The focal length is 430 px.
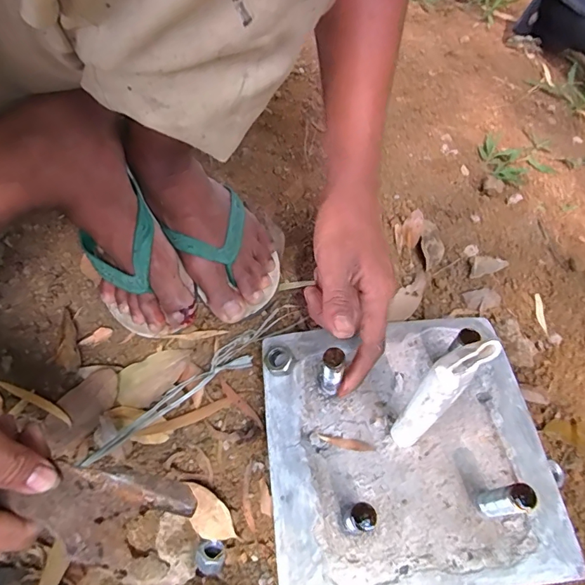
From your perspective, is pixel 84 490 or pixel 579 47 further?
pixel 579 47

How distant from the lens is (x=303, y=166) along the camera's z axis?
1.784 feet

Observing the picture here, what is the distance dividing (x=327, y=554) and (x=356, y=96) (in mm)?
329

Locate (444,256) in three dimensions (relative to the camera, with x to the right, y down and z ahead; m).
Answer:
(0.175, -0.042, 0.500)

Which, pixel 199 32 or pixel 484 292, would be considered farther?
pixel 484 292

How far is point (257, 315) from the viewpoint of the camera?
17.53 inches

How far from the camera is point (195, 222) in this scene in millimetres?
439

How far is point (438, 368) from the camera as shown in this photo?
20.0cm

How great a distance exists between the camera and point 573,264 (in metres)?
0.51

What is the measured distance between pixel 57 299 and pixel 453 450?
41.1cm

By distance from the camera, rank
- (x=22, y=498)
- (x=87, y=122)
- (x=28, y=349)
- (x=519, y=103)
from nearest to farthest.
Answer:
(x=22, y=498), (x=87, y=122), (x=28, y=349), (x=519, y=103)

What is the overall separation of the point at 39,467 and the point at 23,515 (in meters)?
0.03

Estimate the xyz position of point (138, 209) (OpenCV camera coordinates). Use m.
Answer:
(-0.147, -0.080, 0.413)

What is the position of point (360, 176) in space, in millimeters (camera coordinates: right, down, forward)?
(52, -89, 332)

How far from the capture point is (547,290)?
1.607 feet

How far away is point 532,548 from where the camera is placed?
0.29 m

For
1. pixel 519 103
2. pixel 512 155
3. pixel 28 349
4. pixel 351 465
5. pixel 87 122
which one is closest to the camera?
pixel 351 465

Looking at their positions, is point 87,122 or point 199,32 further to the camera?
point 87,122

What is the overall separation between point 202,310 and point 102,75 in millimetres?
249

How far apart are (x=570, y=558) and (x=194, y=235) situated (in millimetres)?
398

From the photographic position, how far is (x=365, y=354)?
0.33 m

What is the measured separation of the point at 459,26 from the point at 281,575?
833 mm

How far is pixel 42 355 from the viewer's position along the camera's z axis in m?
0.44
